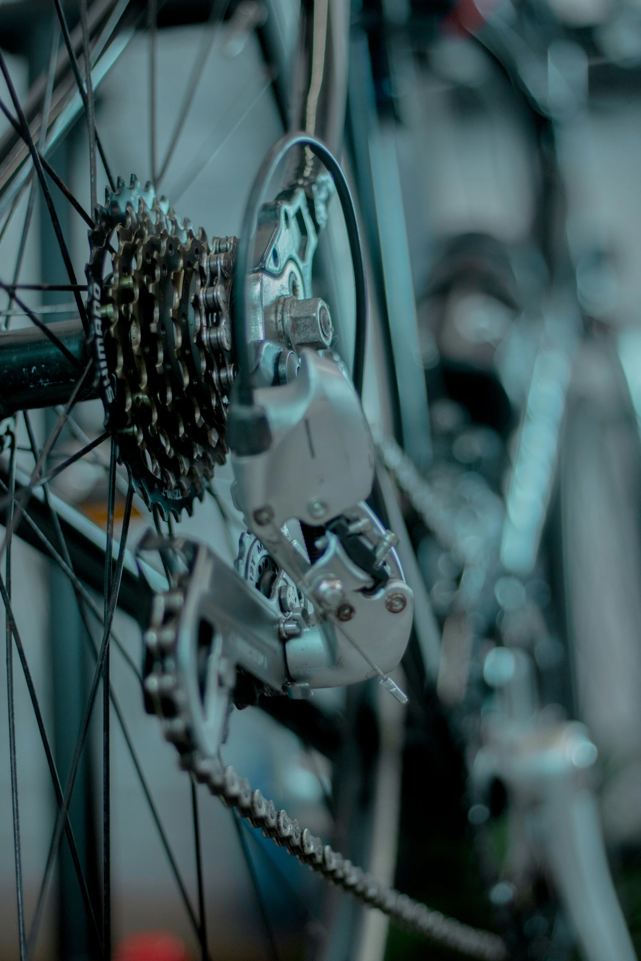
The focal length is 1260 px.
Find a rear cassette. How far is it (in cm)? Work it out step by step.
Pixel: (160, 343)
Edge pixels: (135, 179), (178, 516)
Apparent size = √((178 − 135)² + (516 − 179)²) = 340 px
Physical size ≈ 10.5 cm
Depth = focal length × physical size ÷ apparent size = 1260 × 10.5 ÷ 340 = 38.9 cm
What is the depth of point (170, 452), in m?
0.405
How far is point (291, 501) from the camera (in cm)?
33.1
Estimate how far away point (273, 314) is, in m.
0.375
